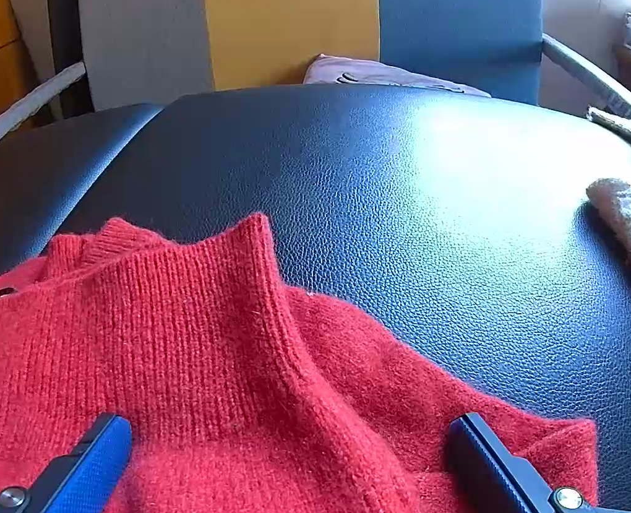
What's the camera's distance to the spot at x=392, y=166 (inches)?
Roughly 8.5 inches from the viewpoint.

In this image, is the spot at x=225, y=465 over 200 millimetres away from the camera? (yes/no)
No

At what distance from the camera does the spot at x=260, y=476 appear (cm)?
Somewhere near 10.7 centimetres.

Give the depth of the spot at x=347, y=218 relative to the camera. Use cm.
Somewhere near 18.4 centimetres.

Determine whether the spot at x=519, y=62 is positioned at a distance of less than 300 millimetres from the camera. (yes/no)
No

